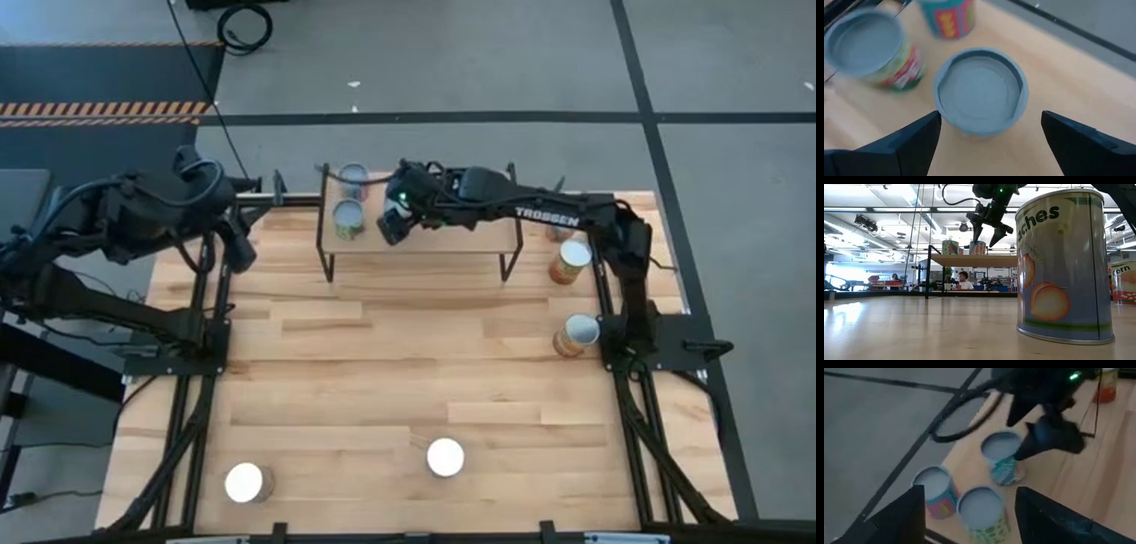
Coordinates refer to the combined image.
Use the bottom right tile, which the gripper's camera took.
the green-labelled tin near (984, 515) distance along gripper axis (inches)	8.7
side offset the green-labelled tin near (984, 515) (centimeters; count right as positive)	3.3
